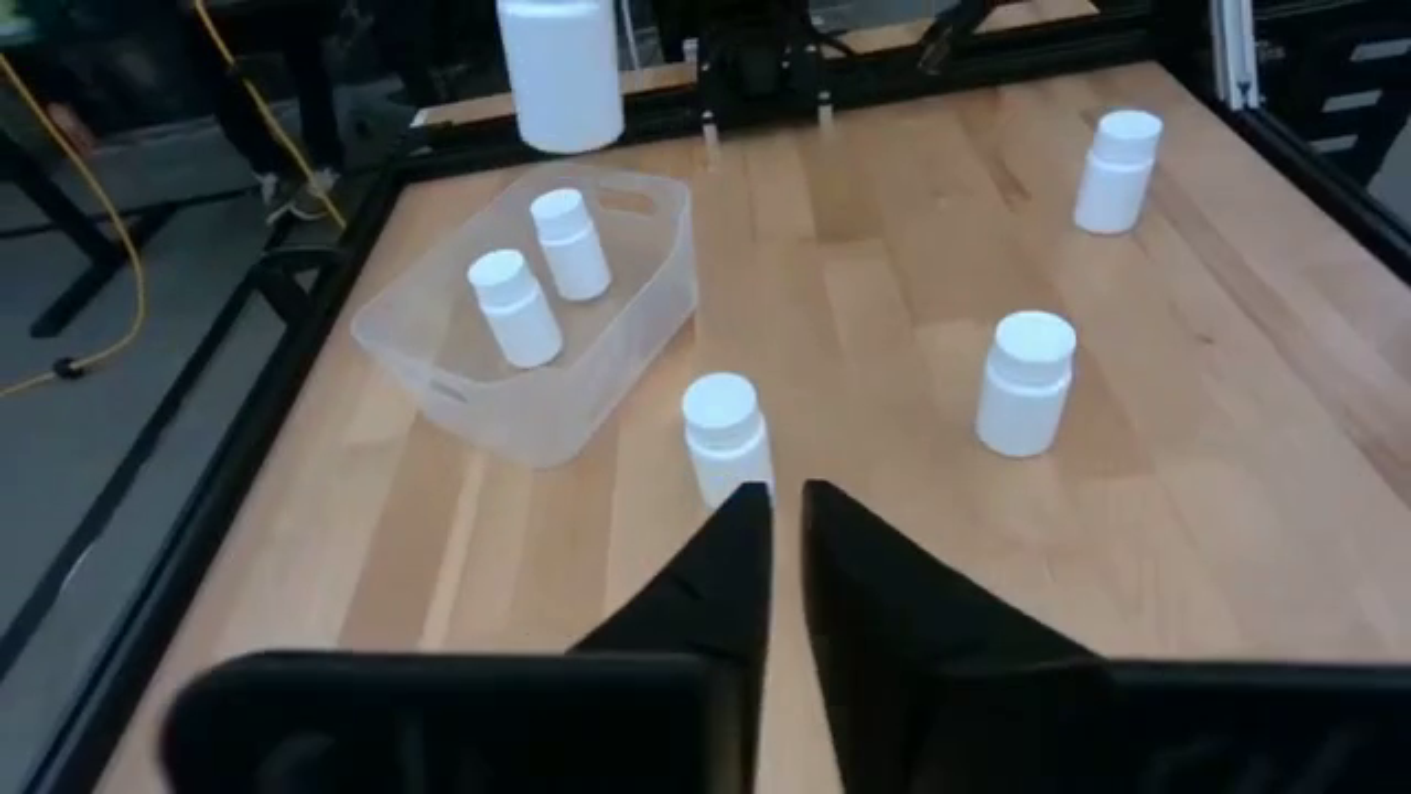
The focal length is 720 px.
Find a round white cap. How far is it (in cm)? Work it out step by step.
Position in the image: (1129, 129)
Opposite edges: (1099, 129), (1159, 145)
Apparent span = sqrt((1159 - 1099)^2 + (145 - 129)^2) = 62 px
Real span ≈ 3.7 cm
Depth = focal length * real span / apparent span = 720 * 3.7 / 62 = 43.0 cm
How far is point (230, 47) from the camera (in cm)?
185.0
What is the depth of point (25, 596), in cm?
159.1
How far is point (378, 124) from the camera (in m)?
2.658
